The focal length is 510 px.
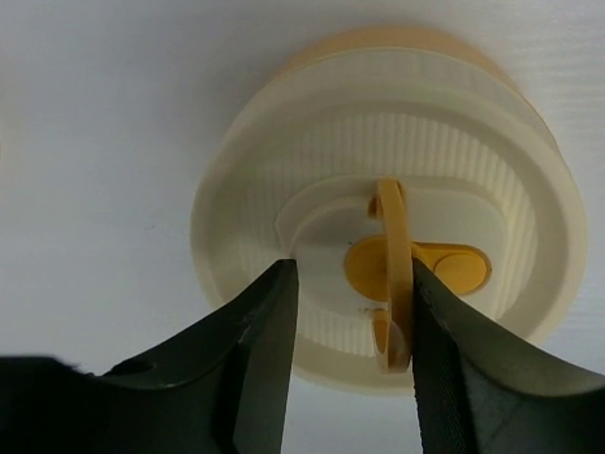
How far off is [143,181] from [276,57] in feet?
0.269

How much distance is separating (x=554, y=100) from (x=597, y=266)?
0.082 meters

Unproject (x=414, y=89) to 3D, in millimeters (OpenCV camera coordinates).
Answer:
(28, -34, 122)

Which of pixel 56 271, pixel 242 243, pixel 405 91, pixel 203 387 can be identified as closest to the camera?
pixel 203 387

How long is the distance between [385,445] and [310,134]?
23.7 cm

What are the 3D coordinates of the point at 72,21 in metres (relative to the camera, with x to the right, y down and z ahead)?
(-0.083, -0.075, 0.188)

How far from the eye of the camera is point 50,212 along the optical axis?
0.241 metres

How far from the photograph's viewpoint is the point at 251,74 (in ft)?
0.618

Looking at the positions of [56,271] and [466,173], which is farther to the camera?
[56,271]

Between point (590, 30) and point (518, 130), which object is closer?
point (518, 130)

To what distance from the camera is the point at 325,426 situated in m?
0.302

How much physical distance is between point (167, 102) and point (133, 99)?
14 mm

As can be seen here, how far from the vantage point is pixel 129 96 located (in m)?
0.202

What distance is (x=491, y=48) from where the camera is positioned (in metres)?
0.169

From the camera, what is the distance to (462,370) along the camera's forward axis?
72 mm

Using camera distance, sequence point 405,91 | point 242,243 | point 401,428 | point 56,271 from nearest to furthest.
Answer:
1. point 405,91
2. point 242,243
3. point 56,271
4. point 401,428

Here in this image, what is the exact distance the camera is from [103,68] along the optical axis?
0.196 metres

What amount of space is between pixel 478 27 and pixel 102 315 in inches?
8.97

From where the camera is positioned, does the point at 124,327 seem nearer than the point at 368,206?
No

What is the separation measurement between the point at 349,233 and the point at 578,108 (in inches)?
4.06

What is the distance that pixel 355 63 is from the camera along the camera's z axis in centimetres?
13.0

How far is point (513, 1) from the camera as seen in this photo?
159 millimetres

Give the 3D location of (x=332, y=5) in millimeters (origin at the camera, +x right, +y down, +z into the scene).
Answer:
(10, -75, 170)
